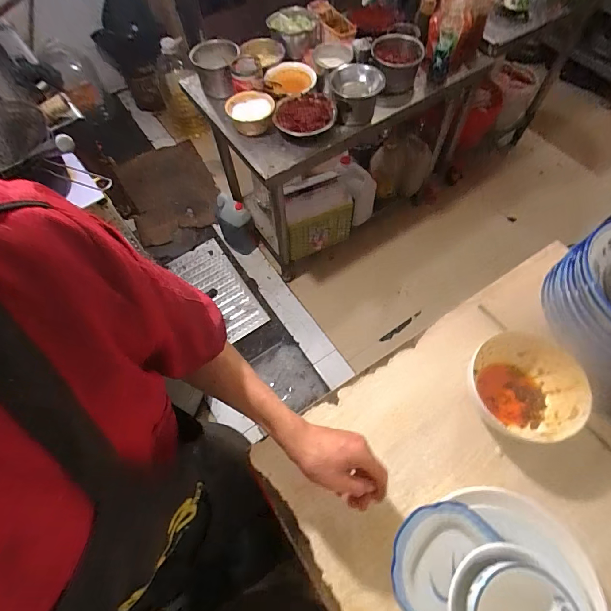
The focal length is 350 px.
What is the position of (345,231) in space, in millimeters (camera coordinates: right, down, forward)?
(169, -317, 1516)

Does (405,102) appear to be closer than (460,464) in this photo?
No

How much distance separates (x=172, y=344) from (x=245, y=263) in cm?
149.9

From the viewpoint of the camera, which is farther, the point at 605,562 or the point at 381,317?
the point at 381,317

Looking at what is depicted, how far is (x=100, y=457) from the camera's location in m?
0.22

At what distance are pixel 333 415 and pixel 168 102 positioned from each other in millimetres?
2181

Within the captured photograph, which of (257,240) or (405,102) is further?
(257,240)

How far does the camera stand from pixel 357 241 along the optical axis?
1.76 metres

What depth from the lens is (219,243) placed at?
1814mm

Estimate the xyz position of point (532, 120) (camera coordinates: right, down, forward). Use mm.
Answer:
(1365, -1110, 2130)

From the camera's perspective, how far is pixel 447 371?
1.860ft

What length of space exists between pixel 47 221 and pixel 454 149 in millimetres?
2020

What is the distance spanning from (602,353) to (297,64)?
1.21 meters

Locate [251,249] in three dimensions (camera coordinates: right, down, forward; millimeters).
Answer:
(-267, -280, 1758)

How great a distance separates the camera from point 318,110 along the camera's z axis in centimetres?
110.4

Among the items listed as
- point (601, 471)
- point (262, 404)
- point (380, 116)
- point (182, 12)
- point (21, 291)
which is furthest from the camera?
point (182, 12)

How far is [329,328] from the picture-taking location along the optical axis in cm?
176.9

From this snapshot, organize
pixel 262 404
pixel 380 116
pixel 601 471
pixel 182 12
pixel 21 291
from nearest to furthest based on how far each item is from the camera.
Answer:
1. pixel 21 291
2. pixel 262 404
3. pixel 601 471
4. pixel 380 116
5. pixel 182 12

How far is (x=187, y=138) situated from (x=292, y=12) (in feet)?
3.46

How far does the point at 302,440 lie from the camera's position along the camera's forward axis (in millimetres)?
417

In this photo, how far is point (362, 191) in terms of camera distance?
1.63 m

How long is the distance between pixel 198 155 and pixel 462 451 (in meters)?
2.09

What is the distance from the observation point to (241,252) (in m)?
1.79
